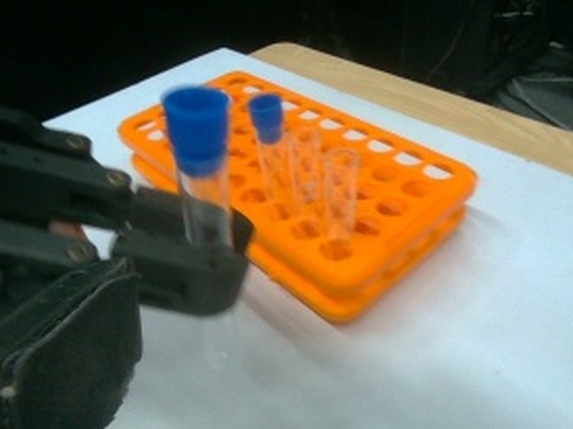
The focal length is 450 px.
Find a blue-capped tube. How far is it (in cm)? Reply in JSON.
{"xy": [196, 105], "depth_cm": 11.0}
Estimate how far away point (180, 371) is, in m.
0.243
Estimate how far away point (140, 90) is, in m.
0.499
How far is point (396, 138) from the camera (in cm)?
30.1
